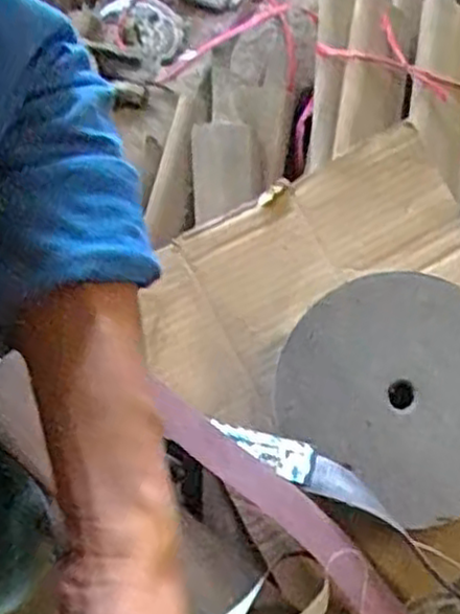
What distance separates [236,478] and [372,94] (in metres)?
0.351

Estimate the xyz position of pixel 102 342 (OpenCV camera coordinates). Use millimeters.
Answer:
(-53, 15, 323)

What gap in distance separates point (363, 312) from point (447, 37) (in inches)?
11.66

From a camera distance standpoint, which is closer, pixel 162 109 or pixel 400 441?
pixel 400 441

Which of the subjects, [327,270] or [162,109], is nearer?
[327,270]

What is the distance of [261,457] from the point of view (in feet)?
1.820

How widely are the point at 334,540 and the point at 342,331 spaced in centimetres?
15.5

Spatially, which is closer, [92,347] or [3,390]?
[92,347]

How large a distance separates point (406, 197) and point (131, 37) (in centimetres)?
31.6

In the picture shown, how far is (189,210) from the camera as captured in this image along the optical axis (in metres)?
0.652

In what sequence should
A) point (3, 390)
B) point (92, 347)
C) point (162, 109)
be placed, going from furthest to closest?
1. point (162, 109)
2. point (3, 390)
3. point (92, 347)

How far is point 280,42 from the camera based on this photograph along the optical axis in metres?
0.715

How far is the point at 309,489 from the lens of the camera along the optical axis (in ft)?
1.764

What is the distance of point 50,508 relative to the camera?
592 millimetres

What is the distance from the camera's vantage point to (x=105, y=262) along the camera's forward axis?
1.093 ft

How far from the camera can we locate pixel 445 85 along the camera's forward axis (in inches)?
27.03

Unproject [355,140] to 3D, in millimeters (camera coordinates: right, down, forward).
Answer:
(105, -137, 632)

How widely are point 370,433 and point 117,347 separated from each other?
293mm

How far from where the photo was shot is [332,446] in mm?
559

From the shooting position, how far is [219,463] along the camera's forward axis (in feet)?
1.808

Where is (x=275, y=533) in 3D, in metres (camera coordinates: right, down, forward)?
(0.035, 0.172, 0.567)

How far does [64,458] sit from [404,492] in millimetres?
312

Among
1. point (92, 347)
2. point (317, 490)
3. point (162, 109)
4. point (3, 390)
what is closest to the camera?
point (92, 347)
